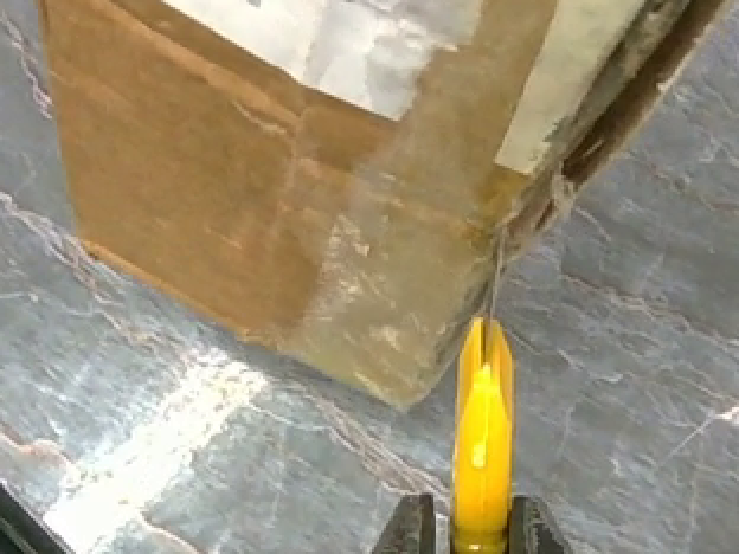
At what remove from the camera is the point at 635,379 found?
8.03 inches

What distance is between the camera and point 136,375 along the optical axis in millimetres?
206

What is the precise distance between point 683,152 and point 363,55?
0.428ft

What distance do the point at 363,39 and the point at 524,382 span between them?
111 millimetres

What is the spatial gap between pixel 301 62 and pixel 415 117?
0.051 ft

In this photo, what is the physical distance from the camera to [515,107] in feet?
0.363

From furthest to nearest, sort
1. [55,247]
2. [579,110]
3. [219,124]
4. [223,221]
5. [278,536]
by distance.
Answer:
[55,247], [278,536], [223,221], [219,124], [579,110]

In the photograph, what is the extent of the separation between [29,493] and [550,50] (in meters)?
0.150

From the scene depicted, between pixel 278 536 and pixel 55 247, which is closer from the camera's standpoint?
pixel 278 536

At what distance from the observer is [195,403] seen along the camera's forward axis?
204 mm

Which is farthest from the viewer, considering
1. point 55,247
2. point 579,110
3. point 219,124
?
point 55,247

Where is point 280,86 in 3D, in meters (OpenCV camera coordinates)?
(-0.011, -0.024, 0.125)

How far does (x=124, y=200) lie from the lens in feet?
0.561

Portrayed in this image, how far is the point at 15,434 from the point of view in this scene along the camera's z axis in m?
0.203

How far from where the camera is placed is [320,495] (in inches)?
7.78

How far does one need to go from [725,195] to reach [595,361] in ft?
0.174

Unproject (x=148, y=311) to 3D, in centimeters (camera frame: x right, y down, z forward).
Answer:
(-4.8, 0.8, 21.1)

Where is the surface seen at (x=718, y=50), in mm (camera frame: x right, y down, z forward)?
(87, -56, 228)

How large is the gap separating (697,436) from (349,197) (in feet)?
0.359

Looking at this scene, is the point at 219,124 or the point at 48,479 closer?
the point at 219,124

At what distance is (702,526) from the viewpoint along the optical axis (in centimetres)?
19.4

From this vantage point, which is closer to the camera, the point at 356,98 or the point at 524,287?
the point at 356,98

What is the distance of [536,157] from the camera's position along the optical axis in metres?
0.116
